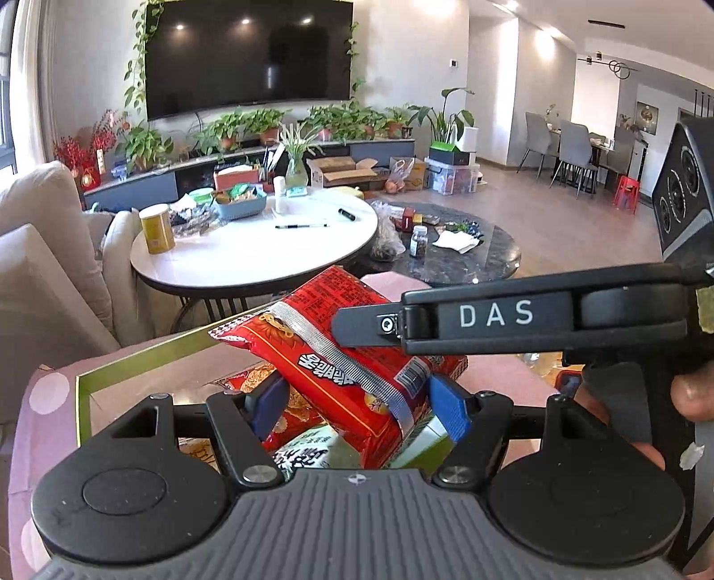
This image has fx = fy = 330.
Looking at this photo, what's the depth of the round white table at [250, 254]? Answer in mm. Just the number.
775
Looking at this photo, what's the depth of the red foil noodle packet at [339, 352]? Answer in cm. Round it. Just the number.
14
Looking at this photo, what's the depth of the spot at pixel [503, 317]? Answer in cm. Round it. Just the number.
8
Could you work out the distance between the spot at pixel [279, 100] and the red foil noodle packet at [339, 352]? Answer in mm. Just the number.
2576
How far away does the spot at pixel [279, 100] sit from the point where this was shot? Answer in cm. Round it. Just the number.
215
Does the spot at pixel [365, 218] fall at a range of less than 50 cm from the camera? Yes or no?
No.
